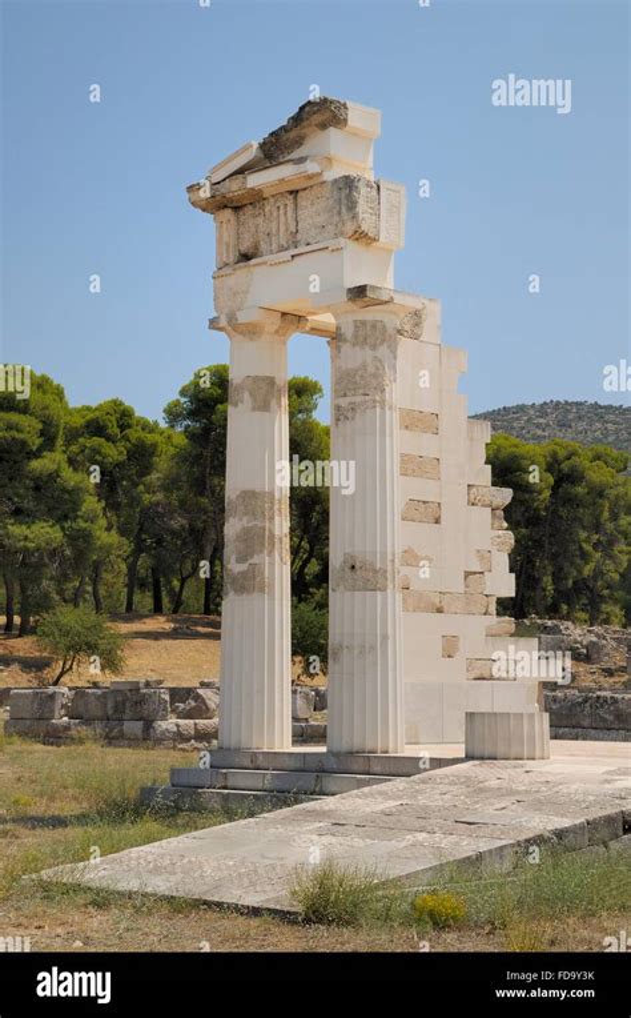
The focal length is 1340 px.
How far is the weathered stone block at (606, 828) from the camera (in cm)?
1016.4
